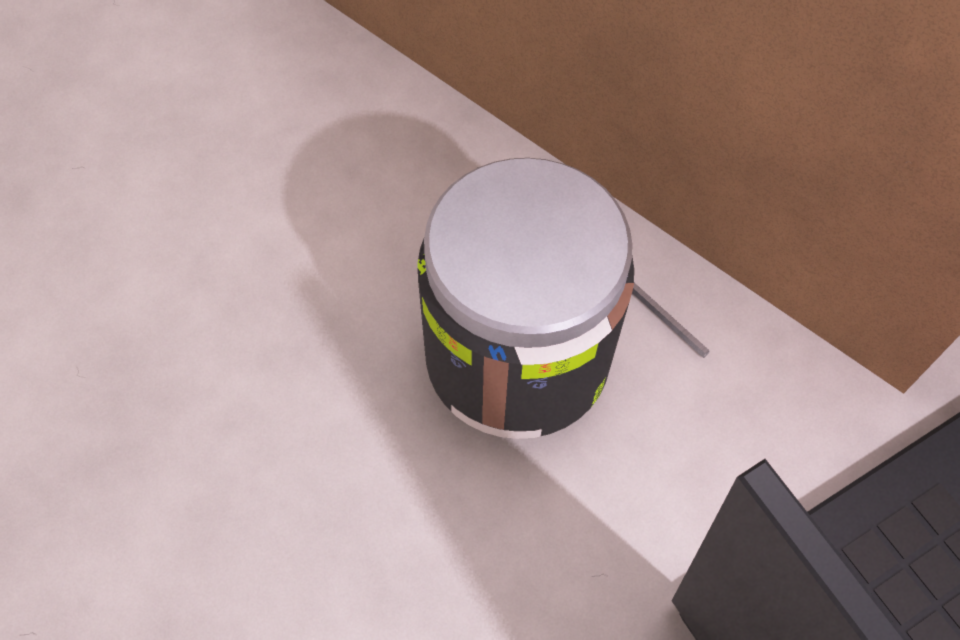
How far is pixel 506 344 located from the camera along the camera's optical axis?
14.06 inches

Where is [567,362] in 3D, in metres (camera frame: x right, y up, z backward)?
(0.033, -0.016, -0.367)

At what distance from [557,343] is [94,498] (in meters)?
0.214

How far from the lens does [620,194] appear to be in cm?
49.0

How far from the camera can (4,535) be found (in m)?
0.413

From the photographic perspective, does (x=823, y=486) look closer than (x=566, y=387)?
No

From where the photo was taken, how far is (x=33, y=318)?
461mm

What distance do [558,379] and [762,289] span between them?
0.139 metres

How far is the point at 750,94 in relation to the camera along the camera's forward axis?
381mm

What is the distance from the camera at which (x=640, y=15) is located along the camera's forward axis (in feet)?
1.287

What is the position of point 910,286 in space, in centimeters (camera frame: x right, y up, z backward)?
(17.3, 1.3, -39.5)

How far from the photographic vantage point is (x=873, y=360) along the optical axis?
44.4cm

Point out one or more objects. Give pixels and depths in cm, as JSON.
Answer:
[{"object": "jar", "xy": [523, 295], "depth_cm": 35.3}]

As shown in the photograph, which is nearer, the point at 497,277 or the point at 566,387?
the point at 497,277

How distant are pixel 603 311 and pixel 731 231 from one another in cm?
12.3

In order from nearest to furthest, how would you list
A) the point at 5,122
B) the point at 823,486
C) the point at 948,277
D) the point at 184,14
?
the point at 948,277
the point at 823,486
the point at 5,122
the point at 184,14

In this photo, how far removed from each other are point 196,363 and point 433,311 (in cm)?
14.0

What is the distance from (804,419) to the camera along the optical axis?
1.444 ft
